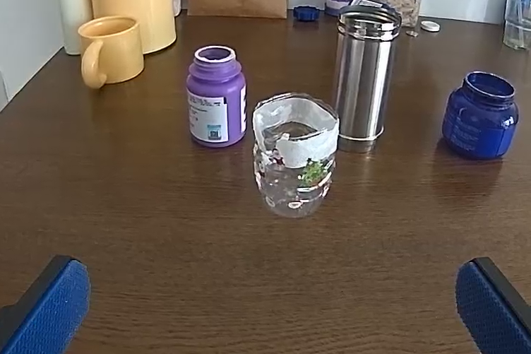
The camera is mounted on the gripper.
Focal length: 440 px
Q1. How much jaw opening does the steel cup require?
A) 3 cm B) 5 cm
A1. B

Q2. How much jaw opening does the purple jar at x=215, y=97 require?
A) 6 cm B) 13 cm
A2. A

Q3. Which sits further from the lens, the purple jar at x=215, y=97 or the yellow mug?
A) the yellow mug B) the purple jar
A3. A

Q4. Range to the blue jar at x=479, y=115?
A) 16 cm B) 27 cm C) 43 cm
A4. C

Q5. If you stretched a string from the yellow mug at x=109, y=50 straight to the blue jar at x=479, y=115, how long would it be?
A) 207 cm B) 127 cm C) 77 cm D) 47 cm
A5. D

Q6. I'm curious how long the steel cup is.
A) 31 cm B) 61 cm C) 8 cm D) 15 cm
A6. D

